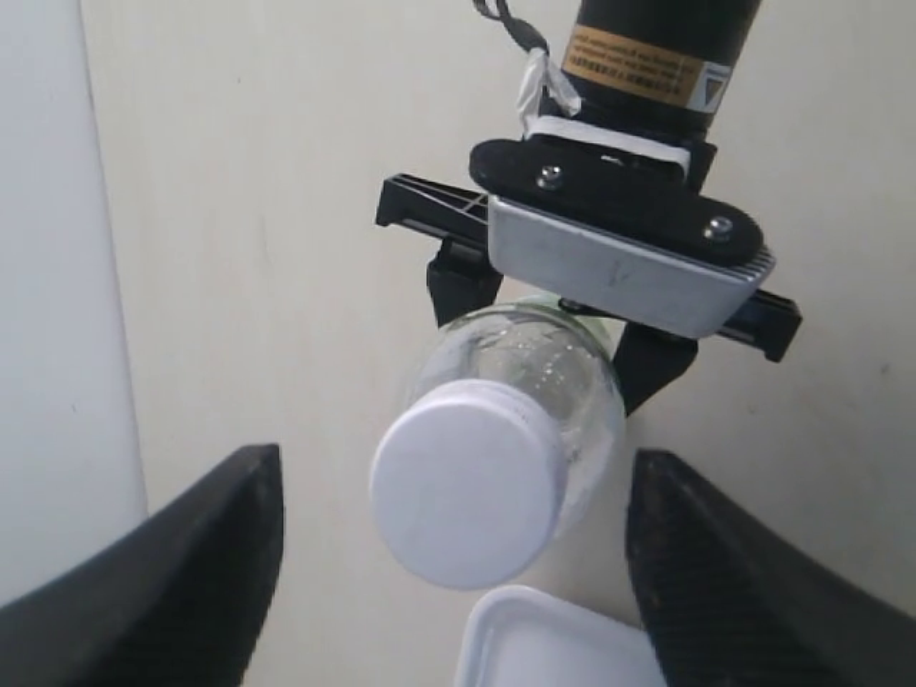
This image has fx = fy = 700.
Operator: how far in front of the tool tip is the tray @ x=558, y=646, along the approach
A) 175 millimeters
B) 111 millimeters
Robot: A) 175 millimeters
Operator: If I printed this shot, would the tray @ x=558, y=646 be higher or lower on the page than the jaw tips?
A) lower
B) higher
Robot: A) lower
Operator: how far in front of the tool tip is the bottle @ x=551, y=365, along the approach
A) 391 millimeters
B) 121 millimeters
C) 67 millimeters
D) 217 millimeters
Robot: C) 67 millimeters
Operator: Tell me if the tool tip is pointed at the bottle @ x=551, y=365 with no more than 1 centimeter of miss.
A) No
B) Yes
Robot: A) No
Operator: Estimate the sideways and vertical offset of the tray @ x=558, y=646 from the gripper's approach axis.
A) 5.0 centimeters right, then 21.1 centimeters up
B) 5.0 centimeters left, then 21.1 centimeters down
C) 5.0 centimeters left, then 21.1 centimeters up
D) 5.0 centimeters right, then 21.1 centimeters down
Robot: D) 5.0 centimeters right, then 21.1 centimeters down
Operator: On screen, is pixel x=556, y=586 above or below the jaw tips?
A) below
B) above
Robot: A) below
